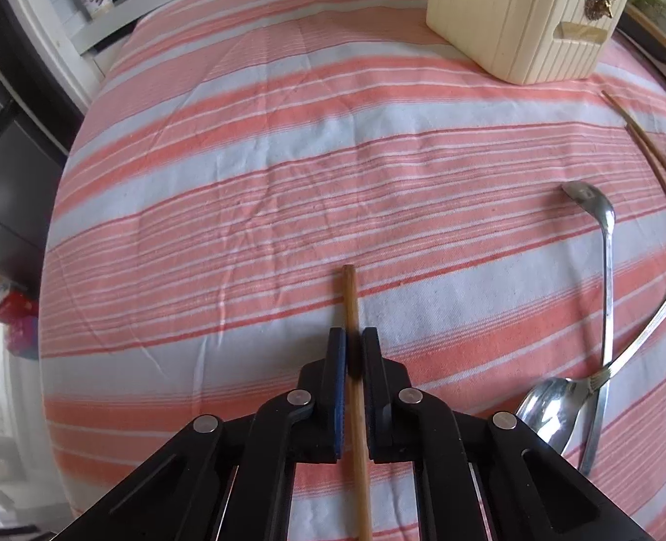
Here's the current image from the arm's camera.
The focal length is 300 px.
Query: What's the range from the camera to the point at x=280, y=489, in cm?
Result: 5.2
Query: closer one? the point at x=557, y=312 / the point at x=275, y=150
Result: point at x=557, y=312
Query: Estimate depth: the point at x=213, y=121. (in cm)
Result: 17.5
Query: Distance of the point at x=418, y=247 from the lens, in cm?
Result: 13.5
